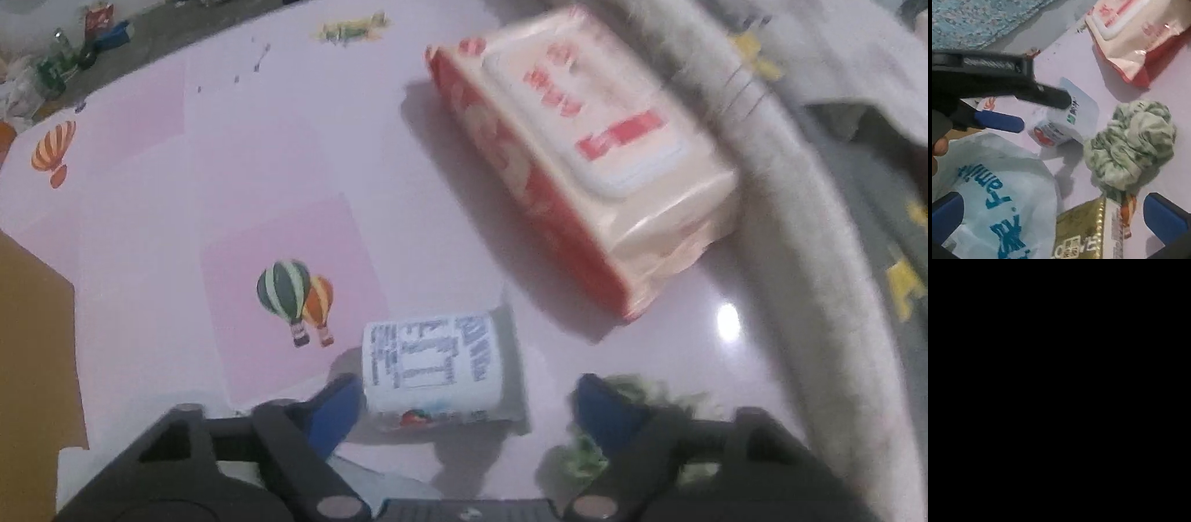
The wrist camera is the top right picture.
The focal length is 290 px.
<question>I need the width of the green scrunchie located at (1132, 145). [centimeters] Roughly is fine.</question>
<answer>6 cm</answer>
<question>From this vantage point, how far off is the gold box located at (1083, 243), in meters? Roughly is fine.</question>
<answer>0.19 m</answer>
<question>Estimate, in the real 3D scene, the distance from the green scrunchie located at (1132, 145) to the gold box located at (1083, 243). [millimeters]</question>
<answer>80 mm</answer>
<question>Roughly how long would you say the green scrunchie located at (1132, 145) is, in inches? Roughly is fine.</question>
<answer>4 in</answer>
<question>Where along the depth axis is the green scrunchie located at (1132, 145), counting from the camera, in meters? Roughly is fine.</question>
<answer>0.21 m</answer>
